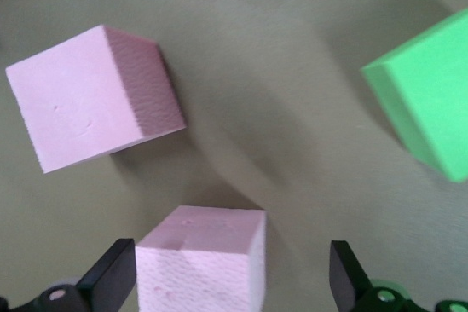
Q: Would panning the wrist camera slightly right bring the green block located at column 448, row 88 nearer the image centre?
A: yes
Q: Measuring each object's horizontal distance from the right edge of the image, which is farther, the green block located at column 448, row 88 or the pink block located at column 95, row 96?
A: the pink block
